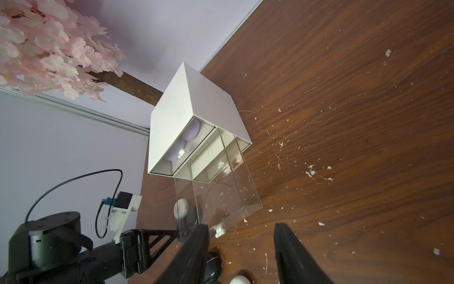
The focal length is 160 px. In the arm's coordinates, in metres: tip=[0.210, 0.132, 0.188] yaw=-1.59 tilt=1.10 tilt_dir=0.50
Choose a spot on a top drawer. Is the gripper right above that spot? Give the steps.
Top drawer: pixel (196, 145)
Spot straight below the gripper: (327, 226)
Error right in the picture ≈ -0.169 m
Error up in the picture ≈ 0.125 m
Picture right, in the arm's axes = (cos(yaw), sin(yaw)) = (cos(-1.59), sin(-1.59)) = (-0.019, -1.000)
Picture up, in the arm's axes = (-sin(yaw), cos(yaw)) = (1.000, -0.019)
Move = error right · picture right + error up · picture up = -0.169 · (-0.019, -1.000) + 0.125 · (1.000, -0.019) = (0.128, 0.167) m
Goal = tip + move = (0.210, 0.132) + (0.128, 0.167) = (0.338, 0.299) m
Length of the move = √(0.128² + 0.167²) = 0.210 m
Lined up (within 0.02 m)? 0.210 ≥ 0.02, so no
